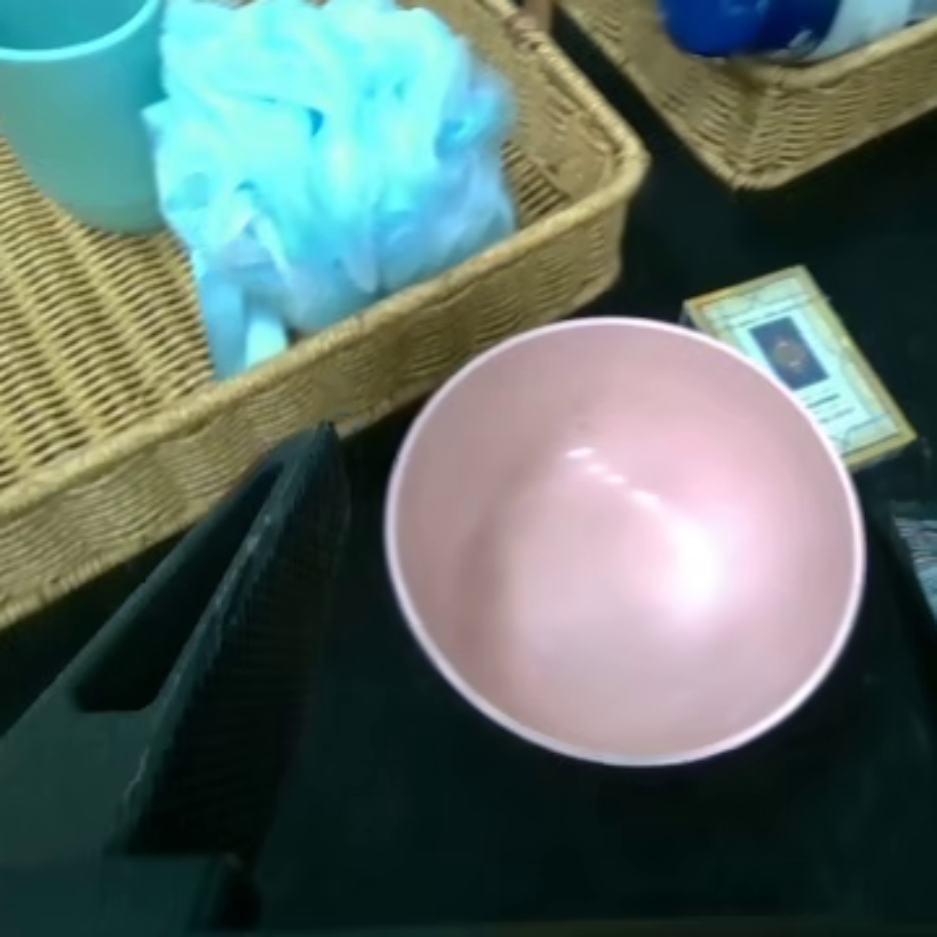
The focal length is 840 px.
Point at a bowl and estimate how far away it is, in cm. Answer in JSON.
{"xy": [625, 542], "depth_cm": 32.2}
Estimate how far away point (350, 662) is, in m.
0.301
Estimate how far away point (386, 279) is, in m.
0.294
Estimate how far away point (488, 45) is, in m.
0.379
